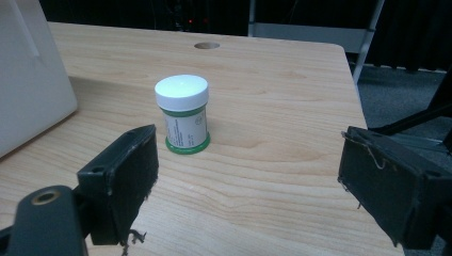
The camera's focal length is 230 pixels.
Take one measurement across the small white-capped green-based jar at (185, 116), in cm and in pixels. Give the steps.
Physical size ≈ 6.4 cm
Opposite edges: (179, 75), (192, 152)
Size in pixels = √((192 − 179)² + (152 − 75)²) = 78 px
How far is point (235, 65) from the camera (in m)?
0.358
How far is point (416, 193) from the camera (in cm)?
6.2
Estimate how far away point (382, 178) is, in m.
0.074
